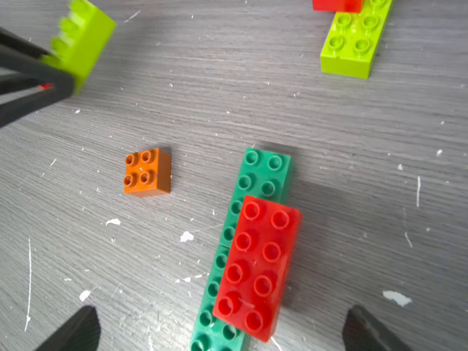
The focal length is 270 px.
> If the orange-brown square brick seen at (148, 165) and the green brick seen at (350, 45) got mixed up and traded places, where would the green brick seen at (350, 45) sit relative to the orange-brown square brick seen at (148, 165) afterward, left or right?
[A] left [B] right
A
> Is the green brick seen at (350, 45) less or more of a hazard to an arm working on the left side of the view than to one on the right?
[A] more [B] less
B
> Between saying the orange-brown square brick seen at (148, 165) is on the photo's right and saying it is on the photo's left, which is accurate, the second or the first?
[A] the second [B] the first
A
